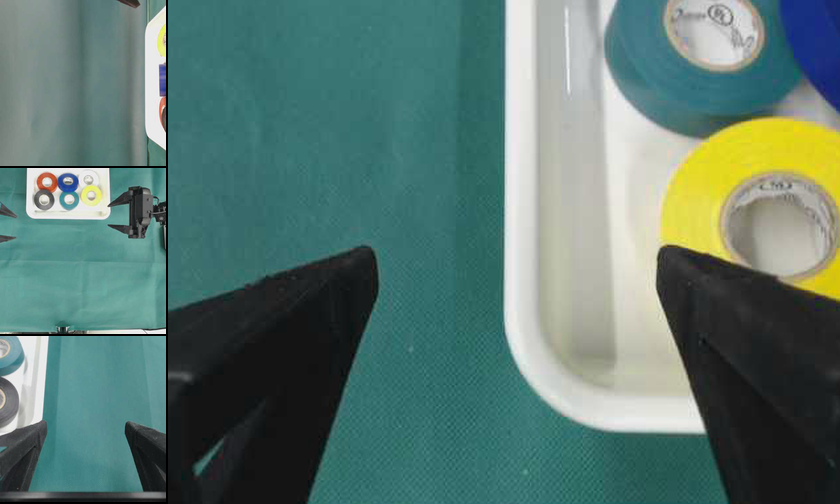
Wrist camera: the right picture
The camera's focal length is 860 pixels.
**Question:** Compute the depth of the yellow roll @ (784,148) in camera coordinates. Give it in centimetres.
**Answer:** From where the picture was taken, the yellow roll @ (784,148) is about 27.9 cm away.

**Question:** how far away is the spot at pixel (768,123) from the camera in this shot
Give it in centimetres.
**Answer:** The camera is separated from the spot at pixel (768,123) by 28.2 cm.

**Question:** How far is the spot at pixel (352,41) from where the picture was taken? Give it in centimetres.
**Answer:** From where the picture was taken, the spot at pixel (352,41) is about 31.4 cm away.

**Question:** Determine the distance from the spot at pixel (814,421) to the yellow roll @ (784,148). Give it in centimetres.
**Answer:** The yellow roll @ (784,148) lies at a distance from the spot at pixel (814,421) of about 20.3 cm.

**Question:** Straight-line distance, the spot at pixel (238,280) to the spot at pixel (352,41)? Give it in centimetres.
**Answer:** In the real scene, the spot at pixel (238,280) and the spot at pixel (352,41) are separated by 9.8 cm, point to point.

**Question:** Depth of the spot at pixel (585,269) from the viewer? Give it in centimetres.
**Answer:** Looking through the camera, the spot at pixel (585,269) is about 29.1 cm away.

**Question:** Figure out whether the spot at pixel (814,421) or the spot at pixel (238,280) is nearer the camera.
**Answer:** In the comparison between the spot at pixel (238,280) and the spot at pixel (814,421), the closer to the camera is the spot at pixel (814,421).

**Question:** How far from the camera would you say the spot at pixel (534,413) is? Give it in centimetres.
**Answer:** The z-distance from the camera to the spot at pixel (534,413) is 27.3 cm.

